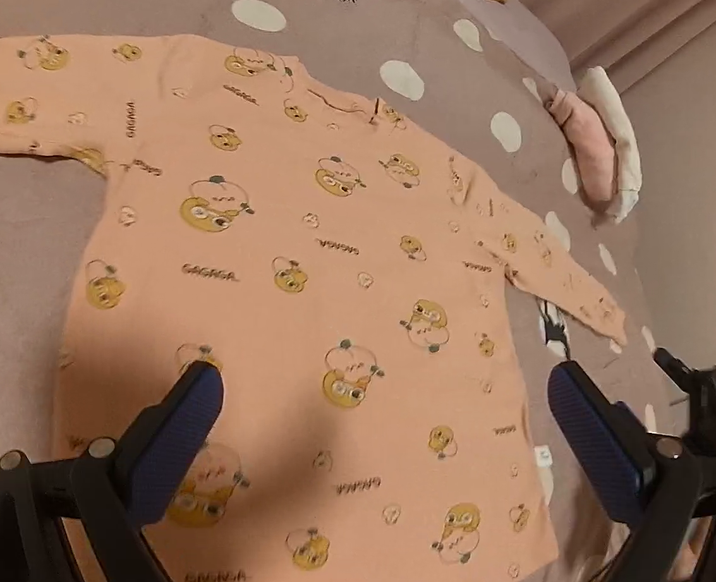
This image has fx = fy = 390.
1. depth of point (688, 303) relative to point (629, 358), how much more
That's about 13.3 in.
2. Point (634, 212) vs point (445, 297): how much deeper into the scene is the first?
That's about 16.9 in.
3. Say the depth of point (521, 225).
Its depth is about 17.1 in.
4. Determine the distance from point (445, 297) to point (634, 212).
Best guess: 29.3 in.
